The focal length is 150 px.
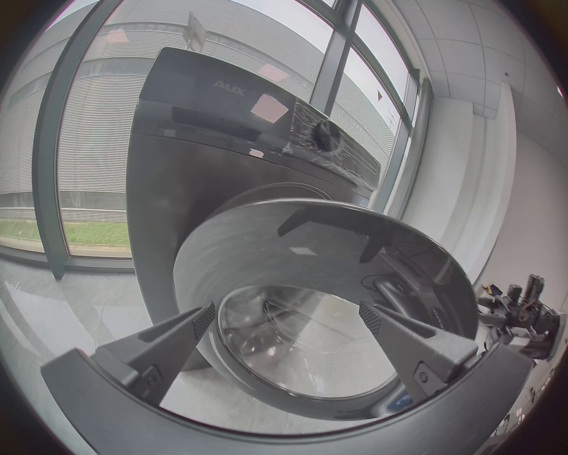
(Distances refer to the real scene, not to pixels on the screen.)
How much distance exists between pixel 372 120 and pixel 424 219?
5.093 ft

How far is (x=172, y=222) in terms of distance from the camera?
19.2cm

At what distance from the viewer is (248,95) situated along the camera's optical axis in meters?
0.166

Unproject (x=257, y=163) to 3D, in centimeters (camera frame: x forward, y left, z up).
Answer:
(22.1, 3.8, 9.7)

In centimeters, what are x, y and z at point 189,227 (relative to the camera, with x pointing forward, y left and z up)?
(20.9, 14.0, -0.1)

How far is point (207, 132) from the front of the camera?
0.544 ft

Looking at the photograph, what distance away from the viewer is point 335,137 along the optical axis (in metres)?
0.265

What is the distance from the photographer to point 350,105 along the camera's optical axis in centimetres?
96.1

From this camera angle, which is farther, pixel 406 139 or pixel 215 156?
pixel 406 139

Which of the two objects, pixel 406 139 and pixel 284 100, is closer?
pixel 284 100

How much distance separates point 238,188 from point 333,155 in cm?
19.9

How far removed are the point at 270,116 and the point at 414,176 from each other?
8.476 feet

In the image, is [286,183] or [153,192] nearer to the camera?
[153,192]

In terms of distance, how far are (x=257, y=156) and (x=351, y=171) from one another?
9.18 inches

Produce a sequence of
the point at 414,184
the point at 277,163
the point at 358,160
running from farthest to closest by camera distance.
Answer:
the point at 414,184 > the point at 358,160 > the point at 277,163

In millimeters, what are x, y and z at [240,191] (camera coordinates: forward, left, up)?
(229, 65, 55)

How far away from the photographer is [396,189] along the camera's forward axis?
179.9cm

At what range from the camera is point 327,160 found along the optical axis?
0.919 ft

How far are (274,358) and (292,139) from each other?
2.562 ft

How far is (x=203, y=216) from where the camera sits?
0.214 meters

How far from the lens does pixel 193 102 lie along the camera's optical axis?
5.25 inches

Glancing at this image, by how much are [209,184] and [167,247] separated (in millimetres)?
116

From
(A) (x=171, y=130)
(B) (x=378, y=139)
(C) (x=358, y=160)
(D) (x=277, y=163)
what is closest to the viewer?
(A) (x=171, y=130)
